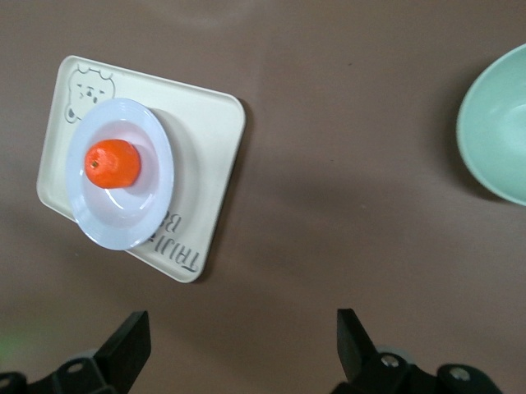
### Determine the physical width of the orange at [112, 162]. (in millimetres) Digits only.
79

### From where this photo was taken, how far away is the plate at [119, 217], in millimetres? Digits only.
494

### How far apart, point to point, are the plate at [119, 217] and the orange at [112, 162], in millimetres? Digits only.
94

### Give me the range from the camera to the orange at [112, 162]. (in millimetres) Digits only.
448

